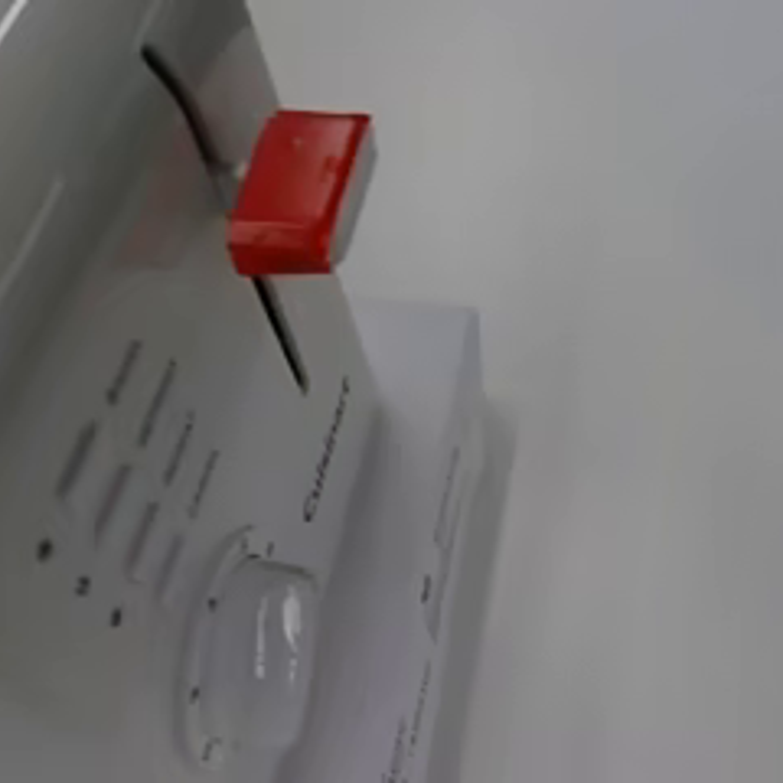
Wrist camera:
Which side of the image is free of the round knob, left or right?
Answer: right
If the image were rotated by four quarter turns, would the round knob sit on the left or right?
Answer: left
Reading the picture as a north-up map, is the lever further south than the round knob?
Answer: no
